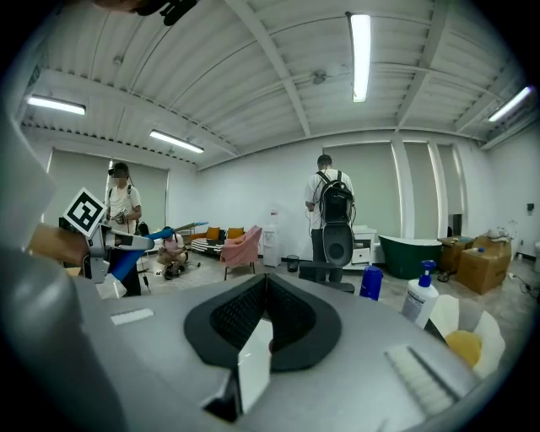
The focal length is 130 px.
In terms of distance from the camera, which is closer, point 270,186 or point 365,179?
point 365,179

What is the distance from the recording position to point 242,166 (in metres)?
3.361

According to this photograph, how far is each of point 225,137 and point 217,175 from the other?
55.99 inches

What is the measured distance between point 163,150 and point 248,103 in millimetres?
2813

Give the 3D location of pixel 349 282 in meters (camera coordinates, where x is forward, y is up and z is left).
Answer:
(1.628, -1.075, -1.269)

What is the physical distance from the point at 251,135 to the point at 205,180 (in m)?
2.326

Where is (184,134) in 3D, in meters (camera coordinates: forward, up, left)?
(2.282, 1.731, 1.839)

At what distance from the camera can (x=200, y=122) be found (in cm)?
202.3

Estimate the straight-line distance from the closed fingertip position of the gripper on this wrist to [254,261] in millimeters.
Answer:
2193

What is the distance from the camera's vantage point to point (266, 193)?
119.23 inches

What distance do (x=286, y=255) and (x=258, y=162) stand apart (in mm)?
2365

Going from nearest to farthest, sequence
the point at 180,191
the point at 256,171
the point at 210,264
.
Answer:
the point at 210,264 < the point at 256,171 < the point at 180,191

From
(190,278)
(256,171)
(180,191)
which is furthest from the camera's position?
(180,191)

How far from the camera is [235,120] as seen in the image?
210.0 centimetres

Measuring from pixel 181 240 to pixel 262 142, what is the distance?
2.789 m

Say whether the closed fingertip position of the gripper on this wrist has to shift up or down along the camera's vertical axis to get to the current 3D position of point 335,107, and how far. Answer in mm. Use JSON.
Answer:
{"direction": "up", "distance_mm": 1875}

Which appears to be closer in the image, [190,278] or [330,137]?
[190,278]

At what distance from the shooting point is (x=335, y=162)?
2.454 meters

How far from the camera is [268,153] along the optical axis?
9.945ft

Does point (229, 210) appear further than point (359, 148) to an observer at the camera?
Yes

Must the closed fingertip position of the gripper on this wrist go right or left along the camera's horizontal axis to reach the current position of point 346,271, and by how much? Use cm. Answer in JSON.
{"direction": "right", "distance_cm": 143.0}

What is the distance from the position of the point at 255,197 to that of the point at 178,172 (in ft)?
9.038

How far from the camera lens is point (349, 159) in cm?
232.3

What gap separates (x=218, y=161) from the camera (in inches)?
138.43

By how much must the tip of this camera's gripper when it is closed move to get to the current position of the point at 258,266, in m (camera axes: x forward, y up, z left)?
(2.443, -1.069, 0.177)

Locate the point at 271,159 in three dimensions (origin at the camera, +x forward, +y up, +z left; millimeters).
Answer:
(2996, 1291, -95)

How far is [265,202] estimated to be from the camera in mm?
3026
